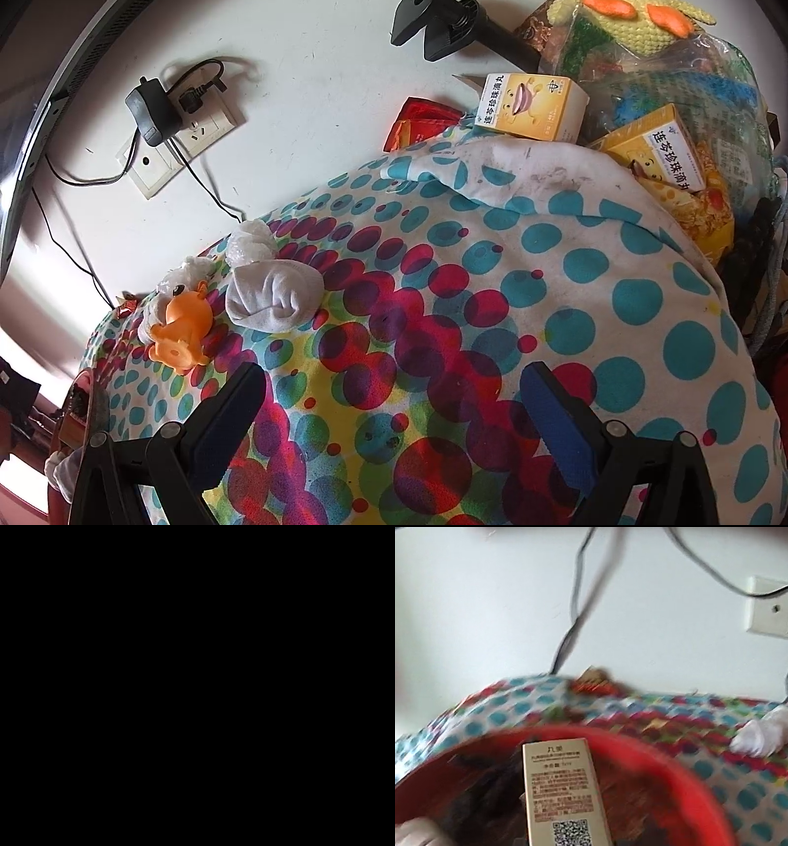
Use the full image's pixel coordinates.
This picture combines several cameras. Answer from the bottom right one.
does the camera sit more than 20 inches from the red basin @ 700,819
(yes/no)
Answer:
No.
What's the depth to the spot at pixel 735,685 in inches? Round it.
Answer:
19
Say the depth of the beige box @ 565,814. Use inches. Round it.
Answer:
5
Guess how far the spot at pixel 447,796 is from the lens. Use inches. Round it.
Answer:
12
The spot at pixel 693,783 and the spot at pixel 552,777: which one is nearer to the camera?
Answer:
spot at pixel 552,777
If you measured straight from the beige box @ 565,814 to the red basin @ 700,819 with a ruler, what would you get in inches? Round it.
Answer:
7
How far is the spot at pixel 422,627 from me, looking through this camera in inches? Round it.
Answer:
20
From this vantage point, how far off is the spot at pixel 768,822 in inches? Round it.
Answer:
10
